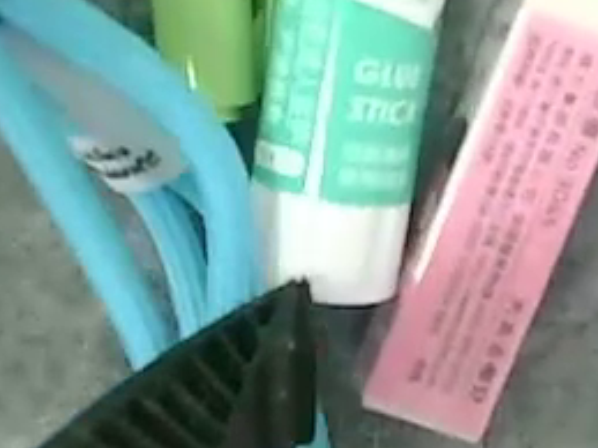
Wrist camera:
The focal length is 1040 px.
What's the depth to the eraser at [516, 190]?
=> about 13.1 cm
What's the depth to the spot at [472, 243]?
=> about 13.3 cm
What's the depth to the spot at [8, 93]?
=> about 11.2 cm
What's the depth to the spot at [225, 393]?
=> about 11.2 cm
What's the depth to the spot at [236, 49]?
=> about 12.9 cm
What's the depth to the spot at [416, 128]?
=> about 12.8 cm
